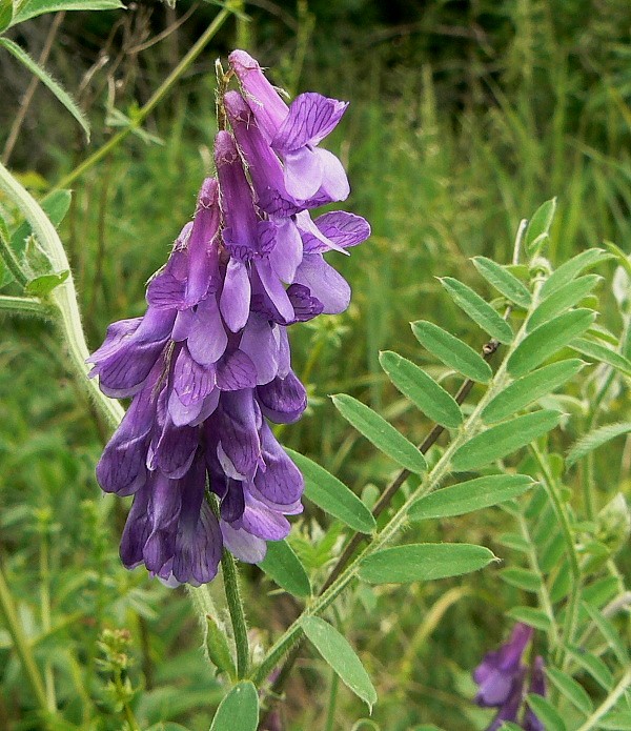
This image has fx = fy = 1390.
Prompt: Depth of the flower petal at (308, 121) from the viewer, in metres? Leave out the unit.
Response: 0.171

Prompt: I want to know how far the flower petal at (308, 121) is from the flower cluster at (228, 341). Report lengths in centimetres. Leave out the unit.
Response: 2.9

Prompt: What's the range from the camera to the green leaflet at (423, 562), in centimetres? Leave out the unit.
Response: 19.4

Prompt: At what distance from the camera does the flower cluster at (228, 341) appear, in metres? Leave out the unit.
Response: 0.176

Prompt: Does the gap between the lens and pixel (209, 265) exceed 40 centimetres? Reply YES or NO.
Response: NO

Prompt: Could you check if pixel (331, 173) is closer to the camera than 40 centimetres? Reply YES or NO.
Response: YES

